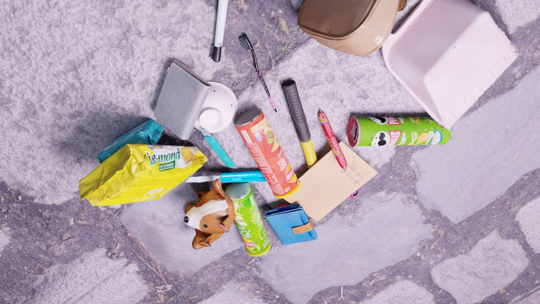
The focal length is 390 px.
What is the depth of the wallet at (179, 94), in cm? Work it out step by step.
Edges: (191, 71), (168, 128)
True size across the view ≈ 12.5 cm
Size in the image = √((191 - 168)² + (128 - 71)²) = 61 px
Distance = focal length × true size / size in the image = 390 × 12.5 / 61 = 79.9 cm
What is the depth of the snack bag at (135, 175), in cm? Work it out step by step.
Edges: (79, 180), (202, 164)
True size across the view ≈ 25.7 cm
Size in the image = √((202 - 79)² + (180 - 164)²) = 124 px
Distance = focal length × true size / size in the image = 390 × 25.7 / 124 = 80.8 cm
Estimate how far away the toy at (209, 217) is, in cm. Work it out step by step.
Edges: (191, 244), (234, 212)
True size across the view ≈ 12.7 cm
Size in the image = √((234 - 191)² + (244 - 212)²) = 54 px
Distance = focal length × true size / size in the image = 390 × 12.7 / 54 = 91.7 cm
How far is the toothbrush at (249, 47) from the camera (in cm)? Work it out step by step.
Edges: (239, 35), (276, 109)
True size across the view ≈ 17.4 cm
Size in the image = √((276 - 239)² + (109 - 35)²) = 83 px
Distance = focal length × true size / size in the image = 390 × 17.4 / 83 = 81.8 cm
